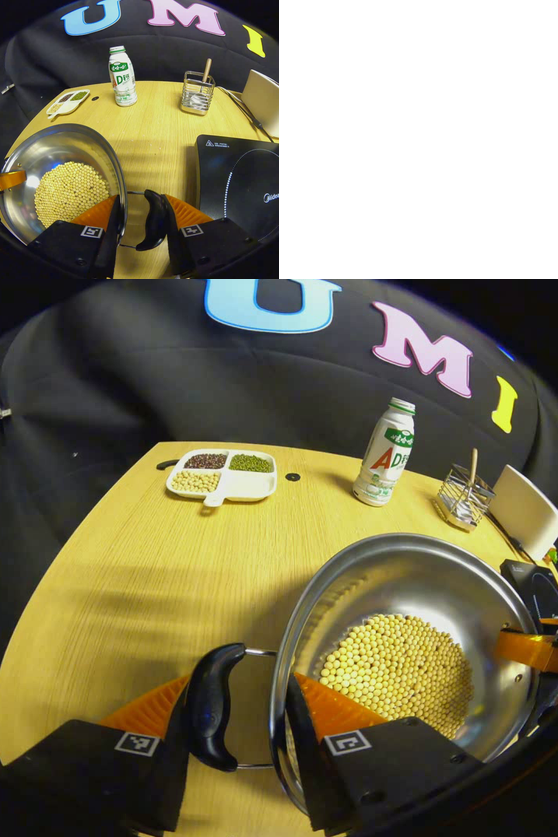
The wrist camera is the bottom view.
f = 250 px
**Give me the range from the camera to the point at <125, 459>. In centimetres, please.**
Roughly 49.8 cm.

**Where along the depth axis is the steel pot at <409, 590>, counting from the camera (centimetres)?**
About 22.7 cm from the camera.

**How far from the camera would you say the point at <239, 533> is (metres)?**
I'd say 0.277 m.

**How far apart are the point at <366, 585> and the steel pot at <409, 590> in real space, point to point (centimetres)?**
6.2 cm

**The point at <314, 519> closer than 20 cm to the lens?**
no

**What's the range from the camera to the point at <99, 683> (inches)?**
I'd estimate 5.0 in.

